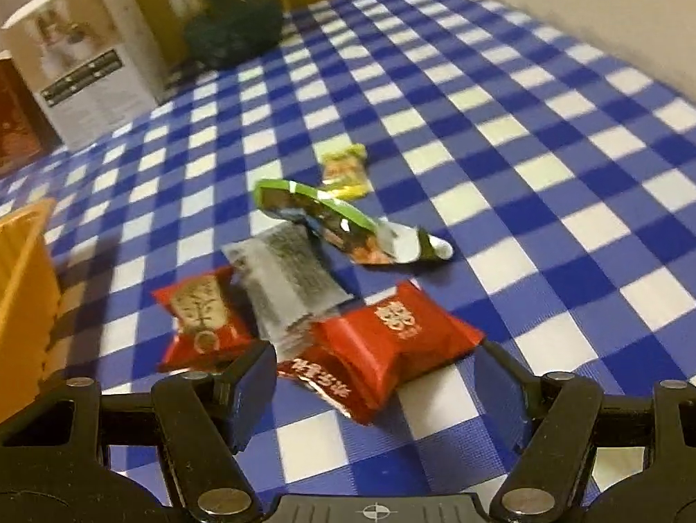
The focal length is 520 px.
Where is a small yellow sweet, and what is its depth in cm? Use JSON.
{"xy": [346, 171], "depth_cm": 33.1}
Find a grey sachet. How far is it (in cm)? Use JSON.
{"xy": [287, 282], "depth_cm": 25.0}
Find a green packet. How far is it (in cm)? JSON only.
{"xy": [336, 227], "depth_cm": 26.8}
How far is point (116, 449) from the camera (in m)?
0.215
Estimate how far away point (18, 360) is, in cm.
24.4
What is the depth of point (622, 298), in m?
0.215
